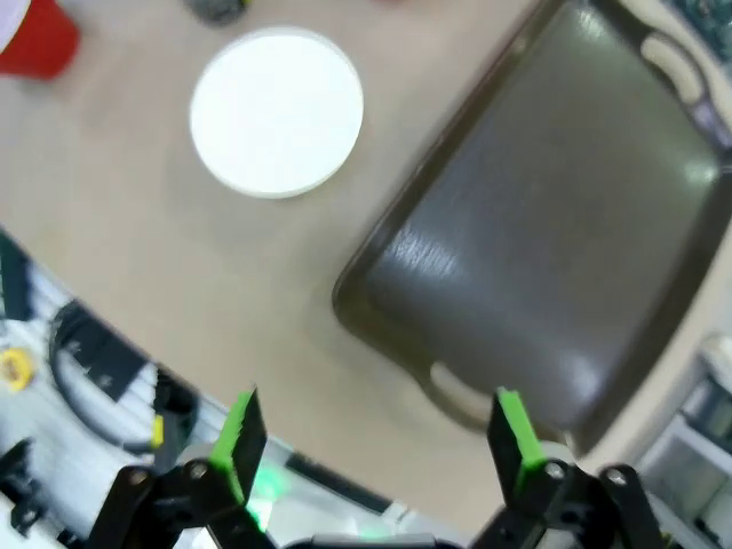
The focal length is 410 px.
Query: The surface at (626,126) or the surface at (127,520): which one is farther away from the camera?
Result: When the surface at (626,126) and the surface at (127,520) are compared by camera distance, the farther is the surface at (626,126).
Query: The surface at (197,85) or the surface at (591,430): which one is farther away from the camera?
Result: When the surface at (197,85) and the surface at (591,430) are compared by camera distance, the farther is the surface at (591,430).
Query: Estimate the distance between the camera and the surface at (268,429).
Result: In this image, the depth of the surface at (268,429) is roughly 34 centimetres.
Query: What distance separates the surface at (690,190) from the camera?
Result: The camera is separated from the surface at (690,190) by 31 centimetres.
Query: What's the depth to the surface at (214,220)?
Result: The surface at (214,220) lies at roughly 30 centimetres from the camera.
